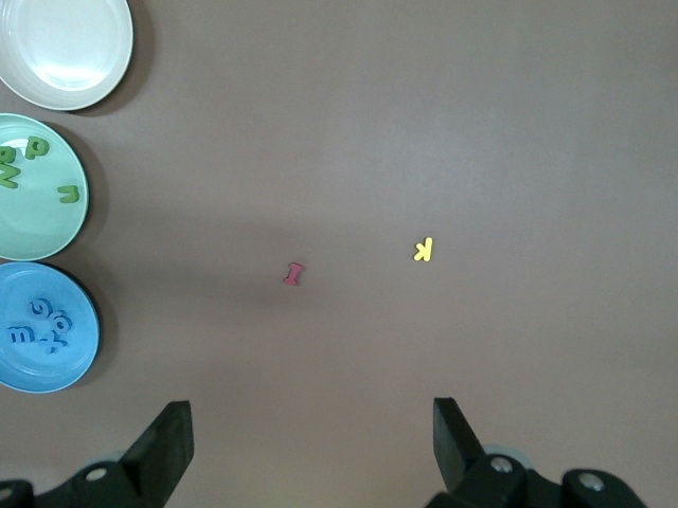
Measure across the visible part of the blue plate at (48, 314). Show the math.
Real size ≈ 18.7 cm
Edges: (49, 268), (49, 392)
Size in the image = 392 − 268 = 124 px
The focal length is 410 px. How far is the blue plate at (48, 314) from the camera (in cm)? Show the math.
Depth = focal length × real size ÷ size in the image = 410 × 18.7 ÷ 124 = 61.8 cm
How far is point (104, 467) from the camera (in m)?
0.105
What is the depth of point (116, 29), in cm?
53.8
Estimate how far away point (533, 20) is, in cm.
52.9
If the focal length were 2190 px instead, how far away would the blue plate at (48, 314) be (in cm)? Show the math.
Depth = focal length × real size ÷ size in the image = 2190 × 18.7 ÷ 124 = 330.3 cm
